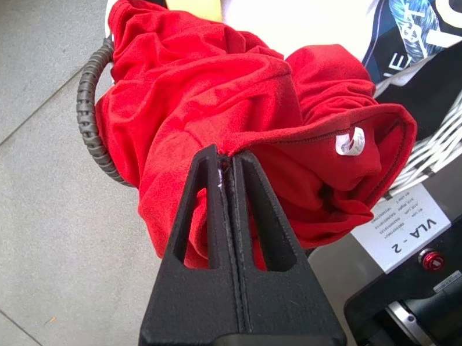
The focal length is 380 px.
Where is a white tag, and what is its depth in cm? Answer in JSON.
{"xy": [409, 222], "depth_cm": 44.7}
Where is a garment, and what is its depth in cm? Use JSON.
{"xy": [208, 90], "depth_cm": 21.6}
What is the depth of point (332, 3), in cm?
29.0
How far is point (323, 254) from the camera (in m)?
0.46
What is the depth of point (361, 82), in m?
0.27
